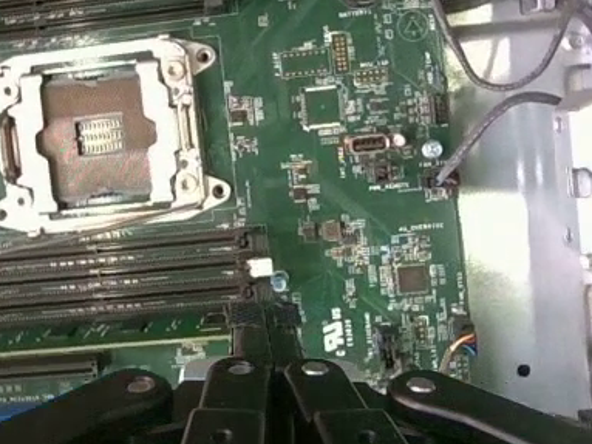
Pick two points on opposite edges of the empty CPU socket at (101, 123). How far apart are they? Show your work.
Physical size ≈ 7.6 cm
Opposite edges: (93, 45), (112, 227)
Apparent size = √((112 − 93)² + (227 − 45)²) = 183 px
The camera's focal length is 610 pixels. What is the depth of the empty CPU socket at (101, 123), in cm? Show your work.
Distance from the camera = focal length × physical size ÷ apparent size = 610 × 7.6 ÷ 183 = 25.3 cm
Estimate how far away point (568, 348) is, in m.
0.263
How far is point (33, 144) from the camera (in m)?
0.254
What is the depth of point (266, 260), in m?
0.236
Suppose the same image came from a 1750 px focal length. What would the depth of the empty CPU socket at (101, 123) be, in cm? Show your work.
Distance from the camera = focal length × physical size ÷ apparent size = 1750 × 7.6 ÷ 183 = 72.7 cm
